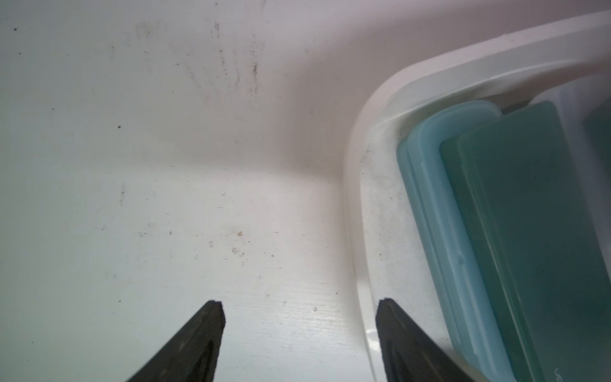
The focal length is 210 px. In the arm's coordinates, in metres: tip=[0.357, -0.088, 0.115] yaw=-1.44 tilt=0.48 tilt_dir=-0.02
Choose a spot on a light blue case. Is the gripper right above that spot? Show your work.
Light blue case: pixel (474, 332)
Going straight down, the gripper lands at: (294, 247)
Offset right in the image: about 0.143 m
Offset up in the image: about -0.058 m
Image right, in the arm's axes = (cos(yaw), sin(yaw)) = (cos(-1.44), sin(-1.44)) = (0.130, -0.991)
Image up, in the arm's axes = (-sin(yaw), cos(yaw)) = (0.991, 0.130)
Move = offset right * image right + offset up * image up = 0.143 * (0.130, -0.991) + (-0.058) * (0.991, 0.130) = (-0.039, -0.149) m
Goal = tip + move = (0.357, -0.088) + (-0.039, -0.149) = (0.318, -0.237) m
Distance to move = sqrt((-0.039)^2 + (-0.149)^2) = 0.154 m
Lined up (within 0.02 m)? 0.154 >= 0.02, so no
